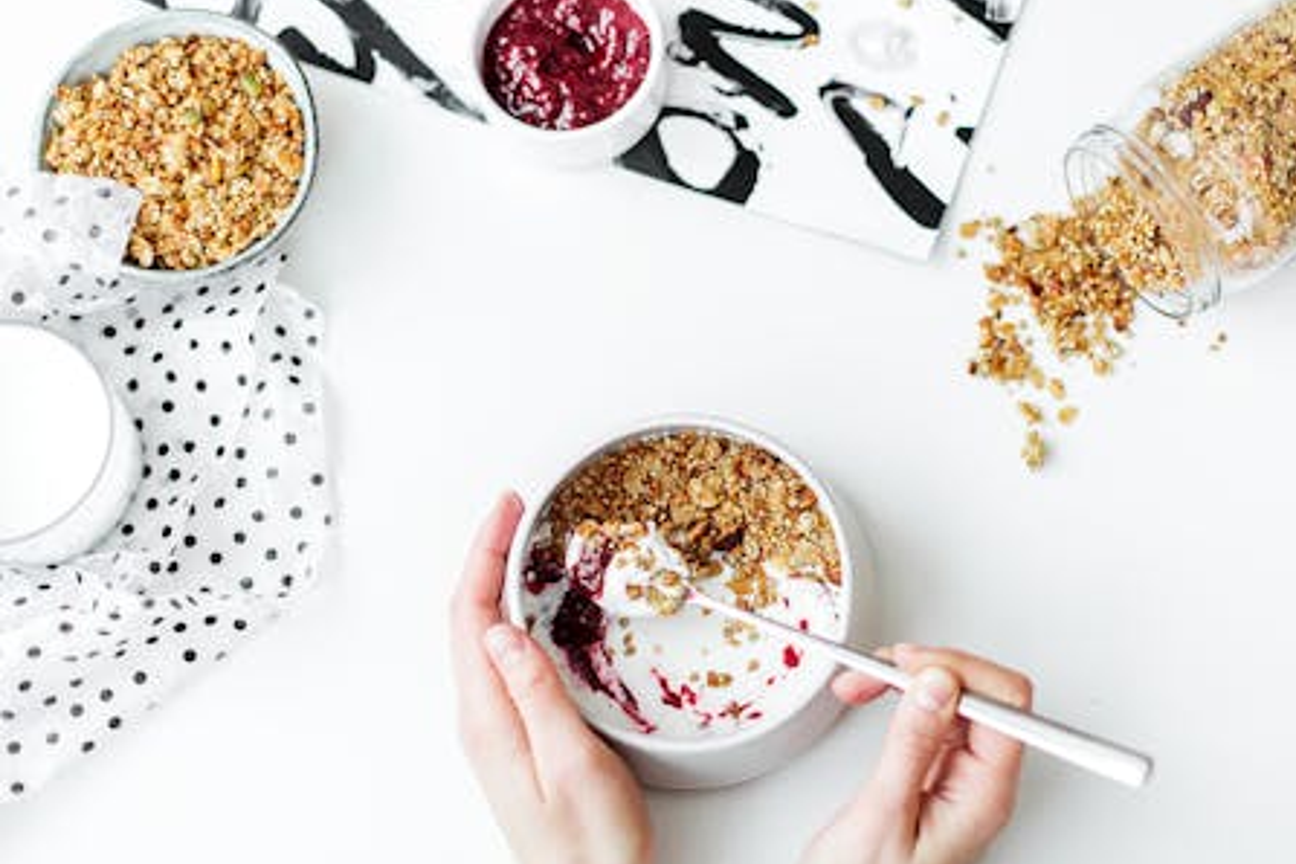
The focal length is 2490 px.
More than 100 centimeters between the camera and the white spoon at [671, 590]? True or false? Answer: false
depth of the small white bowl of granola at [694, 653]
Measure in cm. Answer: Maybe 78.8 centimeters.
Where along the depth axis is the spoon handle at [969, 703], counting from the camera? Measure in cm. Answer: The spoon handle at [969, 703] sits about 70.6 centimeters away.
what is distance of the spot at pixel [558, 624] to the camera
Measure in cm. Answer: Approximately 78.8 centimeters.
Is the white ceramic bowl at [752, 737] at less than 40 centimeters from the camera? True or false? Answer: false
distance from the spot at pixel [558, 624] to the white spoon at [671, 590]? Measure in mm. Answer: Somewhere around 41 millimeters.
